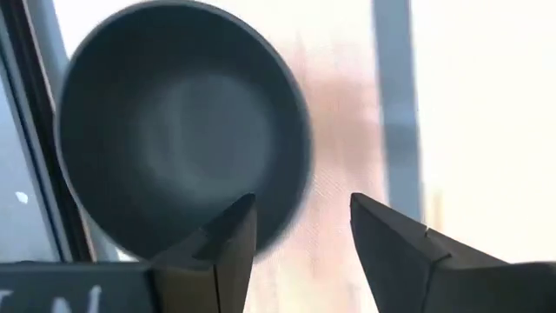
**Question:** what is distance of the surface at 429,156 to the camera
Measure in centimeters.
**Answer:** approx. 19.7 centimeters

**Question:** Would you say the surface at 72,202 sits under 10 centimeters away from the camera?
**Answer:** no

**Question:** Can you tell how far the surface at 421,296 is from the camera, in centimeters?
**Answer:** approx. 6.2 centimeters

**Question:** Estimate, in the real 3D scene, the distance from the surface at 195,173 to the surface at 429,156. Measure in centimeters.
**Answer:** approx. 16.8 centimeters

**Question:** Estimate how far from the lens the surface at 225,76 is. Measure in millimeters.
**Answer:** approx. 185 millimeters

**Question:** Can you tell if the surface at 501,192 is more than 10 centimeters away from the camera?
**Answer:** yes

